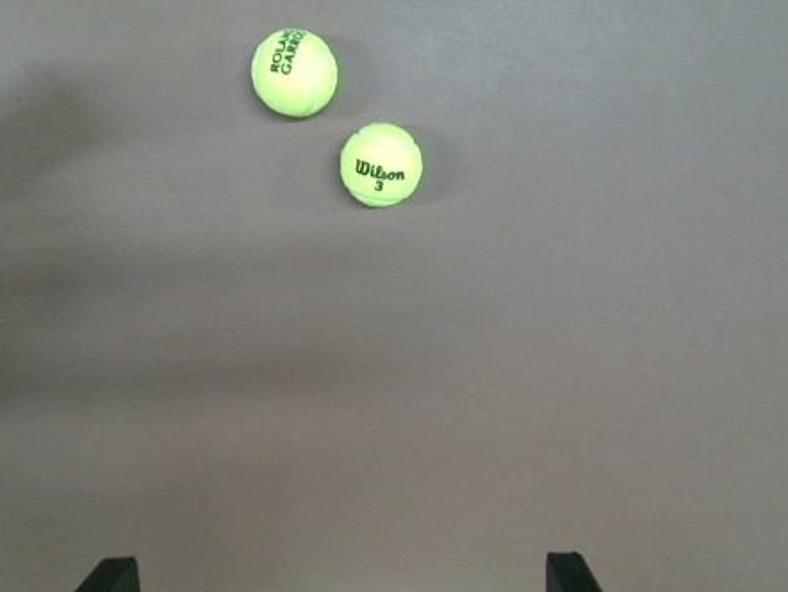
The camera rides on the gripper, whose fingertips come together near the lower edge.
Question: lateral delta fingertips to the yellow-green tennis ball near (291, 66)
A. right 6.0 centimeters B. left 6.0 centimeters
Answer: B

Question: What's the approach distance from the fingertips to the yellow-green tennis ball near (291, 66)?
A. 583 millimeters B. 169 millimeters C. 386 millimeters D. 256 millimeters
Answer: C

